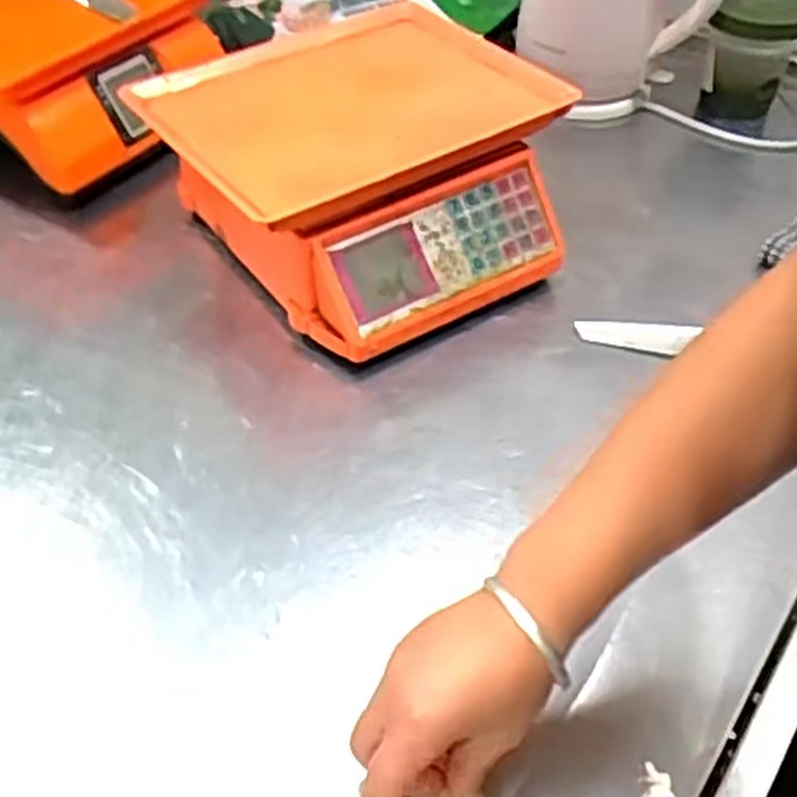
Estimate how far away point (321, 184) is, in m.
0.666
